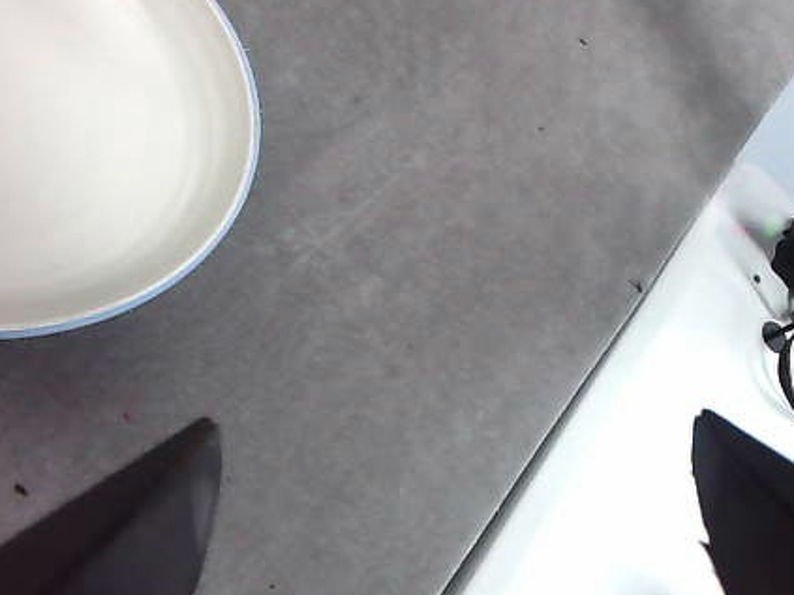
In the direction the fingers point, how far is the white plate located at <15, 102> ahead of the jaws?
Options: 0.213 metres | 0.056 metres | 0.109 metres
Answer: 0.213 metres
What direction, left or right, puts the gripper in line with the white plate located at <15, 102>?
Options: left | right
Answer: left
